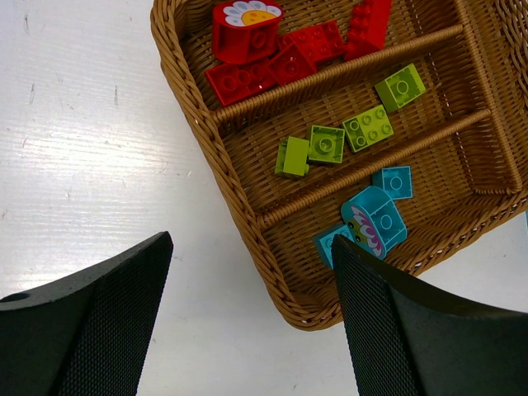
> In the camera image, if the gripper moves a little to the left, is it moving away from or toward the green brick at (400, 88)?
Away from.
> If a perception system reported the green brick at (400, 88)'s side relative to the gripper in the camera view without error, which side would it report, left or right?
Right.
